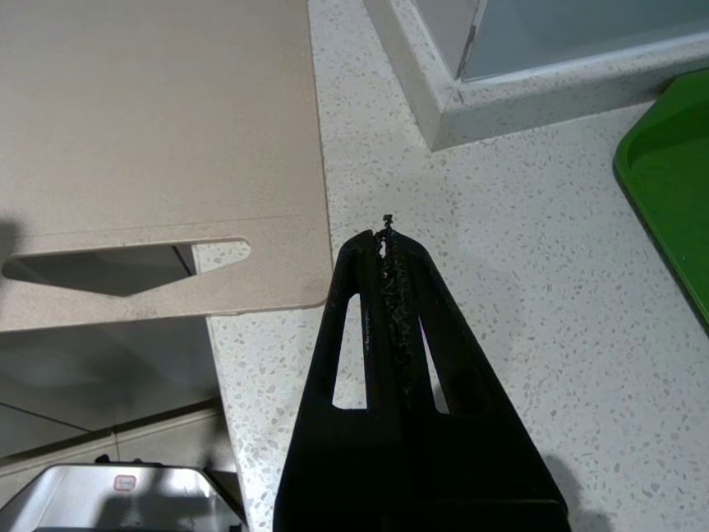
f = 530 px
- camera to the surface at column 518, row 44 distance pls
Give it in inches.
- 13 inches
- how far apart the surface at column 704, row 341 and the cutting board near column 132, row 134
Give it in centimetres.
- 38 centimetres
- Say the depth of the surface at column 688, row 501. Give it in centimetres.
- 28 centimetres
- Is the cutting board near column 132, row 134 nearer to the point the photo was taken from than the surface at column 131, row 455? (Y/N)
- Y
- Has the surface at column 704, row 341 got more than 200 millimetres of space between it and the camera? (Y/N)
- Y
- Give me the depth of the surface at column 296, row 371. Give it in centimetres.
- 30 centimetres
